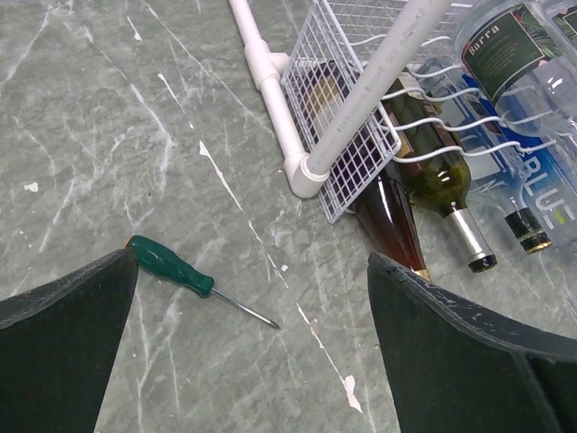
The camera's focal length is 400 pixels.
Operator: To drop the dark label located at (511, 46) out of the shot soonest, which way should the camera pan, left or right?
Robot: left
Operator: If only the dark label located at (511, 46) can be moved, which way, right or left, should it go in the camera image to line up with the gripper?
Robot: left
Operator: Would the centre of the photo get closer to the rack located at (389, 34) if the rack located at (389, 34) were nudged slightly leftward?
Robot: yes
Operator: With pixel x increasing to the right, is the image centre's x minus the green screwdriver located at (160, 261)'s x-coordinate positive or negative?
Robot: positive
